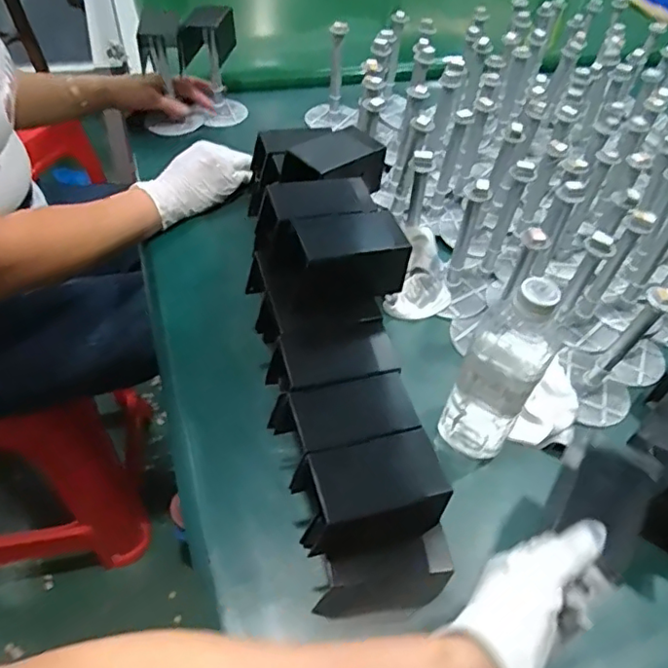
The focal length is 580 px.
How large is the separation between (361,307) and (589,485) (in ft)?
0.768

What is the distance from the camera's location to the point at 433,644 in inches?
13.34

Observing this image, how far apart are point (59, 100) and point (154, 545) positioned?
0.872 m

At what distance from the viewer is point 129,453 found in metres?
1.328

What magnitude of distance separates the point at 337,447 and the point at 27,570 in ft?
3.238

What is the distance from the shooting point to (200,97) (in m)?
0.935

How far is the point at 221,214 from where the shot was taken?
0.777 metres

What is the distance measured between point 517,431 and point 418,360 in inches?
6.13

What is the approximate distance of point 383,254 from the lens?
0.502 meters

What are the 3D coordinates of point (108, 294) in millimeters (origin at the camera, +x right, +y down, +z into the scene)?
(-298, -52, 762)

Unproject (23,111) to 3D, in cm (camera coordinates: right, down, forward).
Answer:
(-44.4, -31.8, 82.6)

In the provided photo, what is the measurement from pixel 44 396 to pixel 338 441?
0.541m

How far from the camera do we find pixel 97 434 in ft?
3.078

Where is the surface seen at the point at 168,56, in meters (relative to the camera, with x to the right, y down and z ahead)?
(-0.248, -0.416, 0.867)

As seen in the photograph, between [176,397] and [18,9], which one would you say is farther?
[18,9]

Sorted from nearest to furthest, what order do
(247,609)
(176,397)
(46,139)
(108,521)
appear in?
(247,609) → (176,397) → (108,521) → (46,139)

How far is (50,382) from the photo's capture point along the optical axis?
746mm

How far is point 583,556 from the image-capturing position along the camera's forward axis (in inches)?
15.53

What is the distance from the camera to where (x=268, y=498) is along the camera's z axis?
1.714 ft

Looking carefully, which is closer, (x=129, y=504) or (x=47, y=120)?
(x=47, y=120)

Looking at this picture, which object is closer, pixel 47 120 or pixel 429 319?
pixel 429 319

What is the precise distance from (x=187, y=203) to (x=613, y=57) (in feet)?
2.162

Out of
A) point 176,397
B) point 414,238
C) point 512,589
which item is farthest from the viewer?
point 414,238
